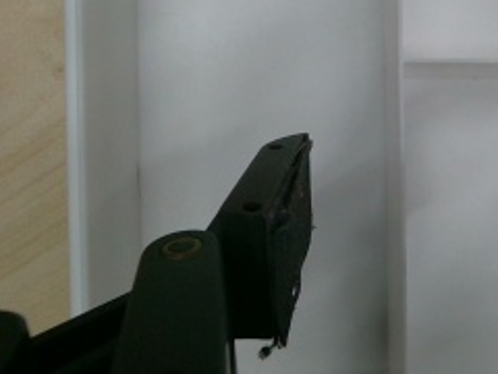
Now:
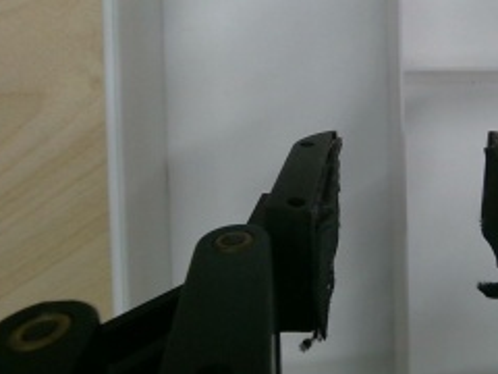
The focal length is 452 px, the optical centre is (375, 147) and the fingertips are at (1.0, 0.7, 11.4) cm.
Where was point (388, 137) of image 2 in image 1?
[385, 134]
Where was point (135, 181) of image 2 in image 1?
[99, 184]
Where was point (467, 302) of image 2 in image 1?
[479, 308]
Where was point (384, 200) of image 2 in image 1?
[380, 201]
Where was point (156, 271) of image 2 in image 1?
[122, 277]
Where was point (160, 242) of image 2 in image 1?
[129, 246]
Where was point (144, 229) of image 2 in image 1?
[109, 234]
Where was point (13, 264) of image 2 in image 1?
out of view
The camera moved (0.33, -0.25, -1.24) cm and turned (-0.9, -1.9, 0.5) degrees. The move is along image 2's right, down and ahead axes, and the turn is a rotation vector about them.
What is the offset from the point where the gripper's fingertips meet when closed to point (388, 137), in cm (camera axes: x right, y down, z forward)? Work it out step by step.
In image 1: (385, 134)
Lens distortion: small
Corrected for the turn = (385, 134) rotated by (0.9, 1.9, -0.5) degrees = (400, 127)
Shift in x = 400 - 388 = 12 px
Pixels from centre = 400 - 375 = 25 px
Depth = (focal length * move right - pixels from centre * move ahead) / shift = (452 * 0.33 - 25 * (-1.24)) / 12 = (149.16 - (-31)) / 12 = 180.16 / 12 = 15.0 cm
Right of the camera = (x - centre x) * depth / focal length = (388 - 375) * 15.0 / 452 = 0.4 cm
Down from the camera = (y - centre y) * depth / focal length = (137 - 147) * 15.0 / 452 = -0.3 cm
From the fingertips = (right, down, depth) - fingertips = (0.4, -0.3, 15.0) - (1.0, 0.7, 11.4) = (-0.6, -1.0, 3.6) cm
If I closed now, would that point be between the fingertips? no
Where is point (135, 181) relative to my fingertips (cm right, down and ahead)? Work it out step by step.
In image 1: (99, 184)
Lens distortion: small, but the shift is too small to rely on once the turn is undone
Depth by eye ≈ 12.5 cm
Right of the camera = (x - centre x) * depth / focal length = (135 - 375) * 12.5 / 452 = -6.6 cm
Down from the camera = (y - centre y) * depth / focal length = (181 - 147) * 12.5 / 452 = 0.9 cm
From the fingertips = (right, down, depth) - fingertips = (-6.6, 0.9, 12.5) - (1.0, 0.7, 11.4) = (-7.6, 0.2, 1.1) cm
If I closed now, would that point be between the fingertips? no
